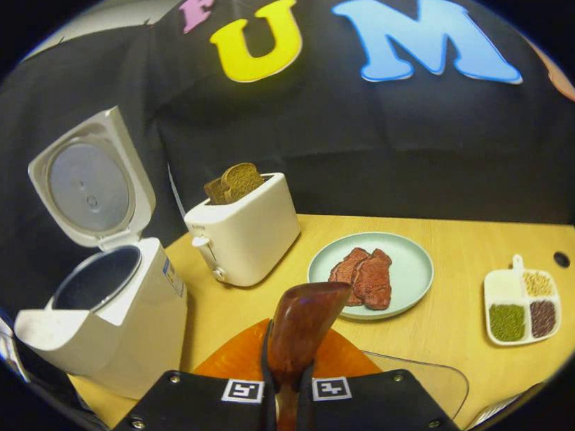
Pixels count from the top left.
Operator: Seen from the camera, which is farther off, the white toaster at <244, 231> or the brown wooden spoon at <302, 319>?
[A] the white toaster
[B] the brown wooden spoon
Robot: A
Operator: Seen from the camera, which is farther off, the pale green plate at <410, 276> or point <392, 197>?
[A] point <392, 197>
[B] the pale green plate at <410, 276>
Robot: A
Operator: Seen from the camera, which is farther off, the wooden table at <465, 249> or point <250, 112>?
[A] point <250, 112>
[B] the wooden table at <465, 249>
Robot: A
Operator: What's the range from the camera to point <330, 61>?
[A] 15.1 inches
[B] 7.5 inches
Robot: A
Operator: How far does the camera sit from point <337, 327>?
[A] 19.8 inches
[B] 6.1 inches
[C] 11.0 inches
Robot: C
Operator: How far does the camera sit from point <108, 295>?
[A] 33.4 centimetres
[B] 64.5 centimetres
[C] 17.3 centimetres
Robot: C
